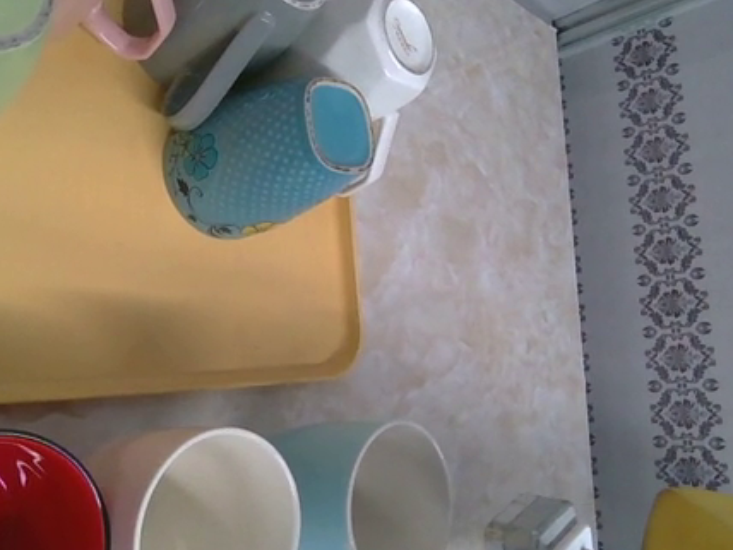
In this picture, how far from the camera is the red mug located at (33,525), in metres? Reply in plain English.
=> The red mug located at (33,525) is at a depth of 0.27 metres.
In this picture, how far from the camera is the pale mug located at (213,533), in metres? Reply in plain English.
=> The pale mug located at (213,533) is at a depth of 0.31 metres.
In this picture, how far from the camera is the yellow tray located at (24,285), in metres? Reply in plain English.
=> The yellow tray located at (24,285) is at a depth of 0.31 metres.
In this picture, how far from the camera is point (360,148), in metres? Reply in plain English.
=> Point (360,148) is at a depth of 0.35 metres.
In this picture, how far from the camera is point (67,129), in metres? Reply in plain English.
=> Point (67,129) is at a depth of 0.34 metres.
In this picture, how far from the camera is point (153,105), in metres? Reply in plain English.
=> Point (153,105) is at a depth of 0.38 metres.
